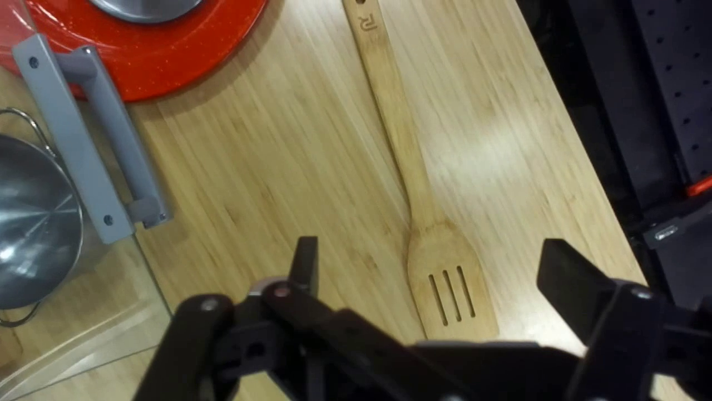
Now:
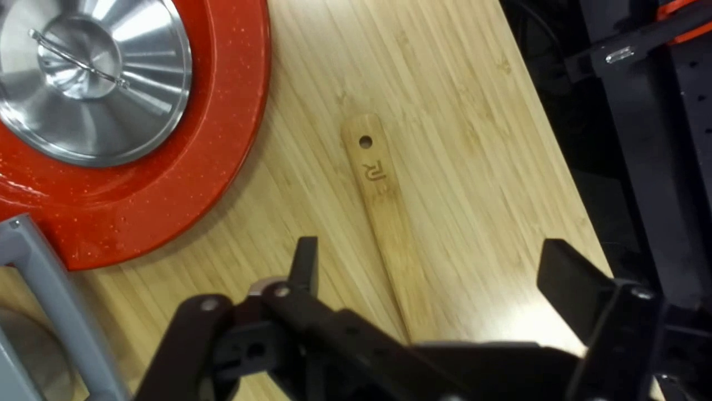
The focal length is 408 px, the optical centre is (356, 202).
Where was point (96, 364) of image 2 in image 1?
[143, 175]
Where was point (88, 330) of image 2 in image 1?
[137, 147]
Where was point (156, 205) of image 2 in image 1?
[193, 49]
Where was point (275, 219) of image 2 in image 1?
[287, 71]
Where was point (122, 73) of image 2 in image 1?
out of view
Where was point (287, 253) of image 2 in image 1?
[299, 101]
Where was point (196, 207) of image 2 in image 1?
[225, 47]
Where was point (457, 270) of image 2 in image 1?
[440, 115]
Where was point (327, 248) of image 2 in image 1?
[332, 98]
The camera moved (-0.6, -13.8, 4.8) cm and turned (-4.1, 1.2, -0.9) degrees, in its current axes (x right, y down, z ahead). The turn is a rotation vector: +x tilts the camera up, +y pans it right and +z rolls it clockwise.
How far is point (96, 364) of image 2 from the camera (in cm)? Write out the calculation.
Same point in image 1: (143, 175)
Lens distortion: small
Without the rotation = (143, 175) rotated by (4.1, -1.2, 0.9) degrees = (131, 142)
Shift in y = 142 - 364 = -222 px
Pixels from centre = 142 - 202 = -60 px
Depth = (focal length × move down - pixels from centre × move ahead) / shift = (408 × (-13.8) - (-60) × 4.8) / (-222) = (-5630.4 - (-288)) / (-222) = -5342.4 / (-222) = 24.1 cm
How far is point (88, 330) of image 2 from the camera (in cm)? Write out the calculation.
Same point in image 1: (137, 147)
Lens distortion: small
Without the rotation = (137, 147) rotated by (4.1, -1.2, 0.9) degrees = (124, 112)
Shift in y = 112 - 330 = -218 px
Pixels from centre = 112 - 202 = -90 px
Depth = (focal length × move down - pixels from centre × move ahead) / shift = (408 × (-13.8) - (-90) × 4.8) / (-218) = (-5630.4 - (-432)) / (-218) = -5198.4 / (-218) = 23.8 cm
